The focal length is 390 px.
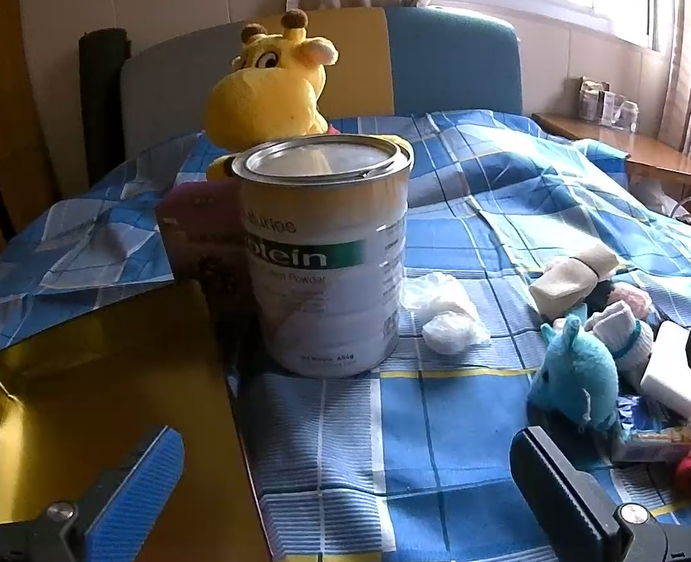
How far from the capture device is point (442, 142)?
2.463 ft

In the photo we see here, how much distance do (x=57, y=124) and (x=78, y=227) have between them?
2.880ft

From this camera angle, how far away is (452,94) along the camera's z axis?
933mm

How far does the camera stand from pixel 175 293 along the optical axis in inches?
13.57

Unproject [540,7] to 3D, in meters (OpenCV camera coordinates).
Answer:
(0.709, -1.027, 1.053)

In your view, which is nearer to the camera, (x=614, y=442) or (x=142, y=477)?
(x=142, y=477)

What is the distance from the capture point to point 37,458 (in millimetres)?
242

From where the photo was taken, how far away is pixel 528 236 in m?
0.50

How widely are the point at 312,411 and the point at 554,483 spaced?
0.23m

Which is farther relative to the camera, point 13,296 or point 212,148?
point 212,148

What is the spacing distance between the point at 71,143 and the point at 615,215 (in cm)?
165.0

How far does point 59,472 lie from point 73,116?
1.39m

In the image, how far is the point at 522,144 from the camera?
681 mm

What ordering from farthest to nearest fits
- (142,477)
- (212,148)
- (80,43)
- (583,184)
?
(80,43) > (212,148) > (583,184) > (142,477)

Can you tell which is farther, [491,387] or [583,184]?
[583,184]

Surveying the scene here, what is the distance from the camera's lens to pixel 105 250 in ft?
1.74

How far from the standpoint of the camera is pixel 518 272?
42.5 centimetres

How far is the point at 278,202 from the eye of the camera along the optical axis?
0.24 m

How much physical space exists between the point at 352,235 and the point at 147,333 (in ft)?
0.78

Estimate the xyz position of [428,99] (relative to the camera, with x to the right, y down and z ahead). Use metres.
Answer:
(0.215, -0.477, 0.933)

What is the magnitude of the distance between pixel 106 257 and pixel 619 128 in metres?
1.65

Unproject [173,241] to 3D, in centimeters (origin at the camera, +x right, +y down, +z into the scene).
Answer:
(-16.3, -3.9, 34.8)

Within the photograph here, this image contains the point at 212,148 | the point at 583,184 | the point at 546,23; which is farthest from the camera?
the point at 546,23
